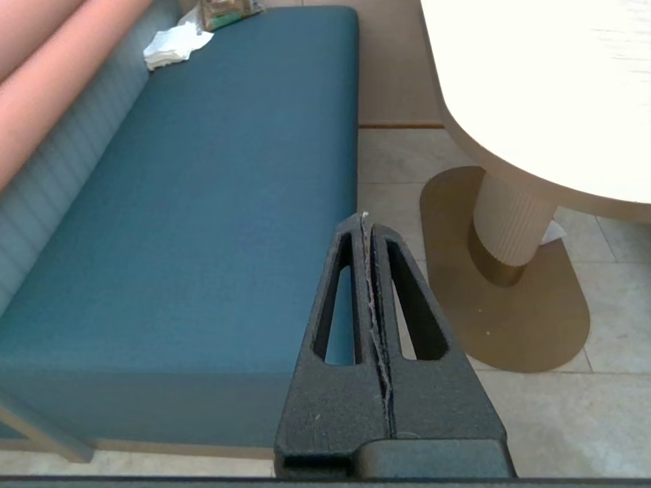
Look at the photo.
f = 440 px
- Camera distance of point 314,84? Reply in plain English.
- Around 101.0 centimeters.
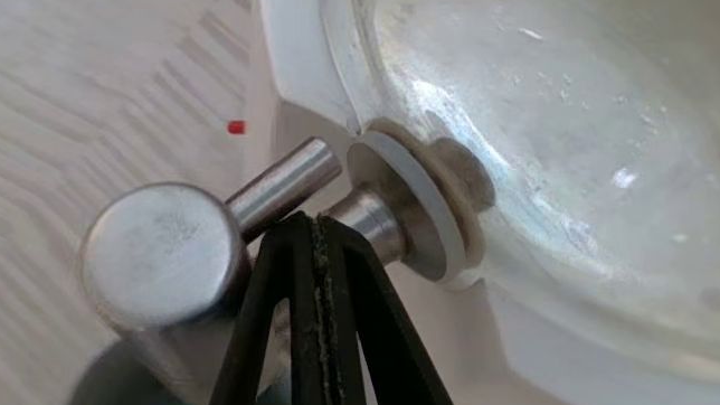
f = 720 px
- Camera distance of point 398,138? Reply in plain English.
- Around 12.4 centimeters.
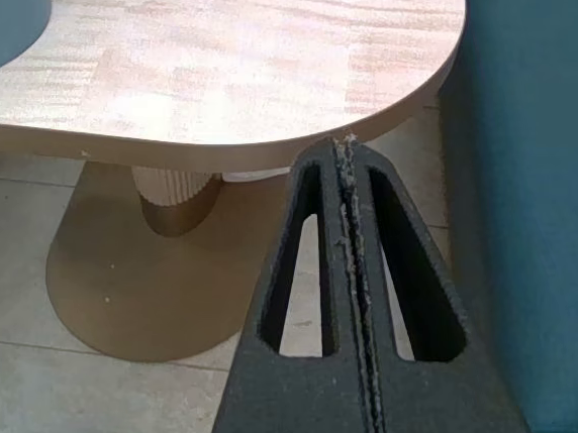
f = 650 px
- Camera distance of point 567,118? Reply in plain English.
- Around 74.8 centimeters.
